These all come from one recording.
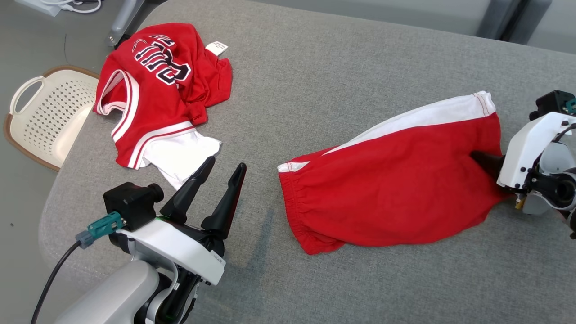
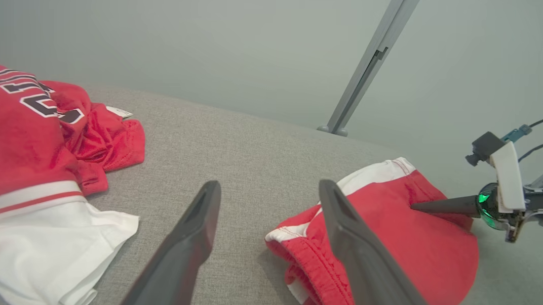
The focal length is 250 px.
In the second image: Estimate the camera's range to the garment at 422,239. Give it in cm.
28.1 centimeters
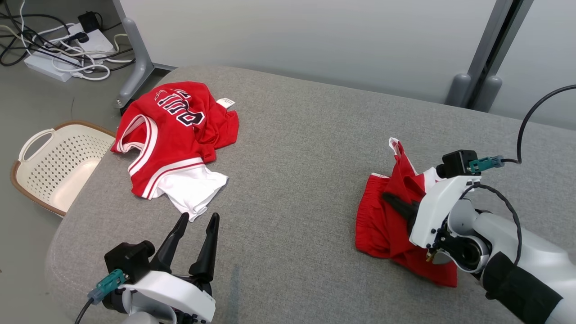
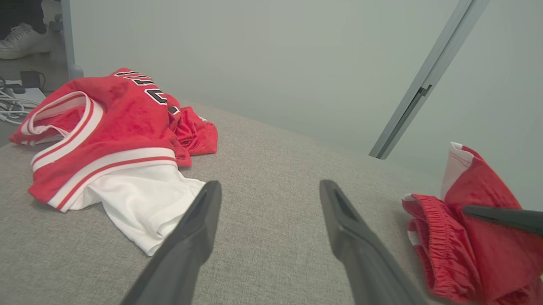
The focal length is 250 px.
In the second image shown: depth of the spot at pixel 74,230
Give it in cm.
17.7 centimeters
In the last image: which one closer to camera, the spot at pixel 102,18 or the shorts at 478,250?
the shorts at 478,250
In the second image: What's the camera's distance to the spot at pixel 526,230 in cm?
41.1 centimeters
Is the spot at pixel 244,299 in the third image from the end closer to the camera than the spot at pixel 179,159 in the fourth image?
yes
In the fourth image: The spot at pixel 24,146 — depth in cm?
27.7 centimeters
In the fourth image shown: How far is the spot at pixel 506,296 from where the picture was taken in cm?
20.7 centimeters
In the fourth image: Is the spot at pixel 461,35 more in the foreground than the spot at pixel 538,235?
no
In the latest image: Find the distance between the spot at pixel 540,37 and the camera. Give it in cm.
61.0 centimeters
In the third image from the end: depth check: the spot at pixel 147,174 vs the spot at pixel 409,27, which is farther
the spot at pixel 409,27
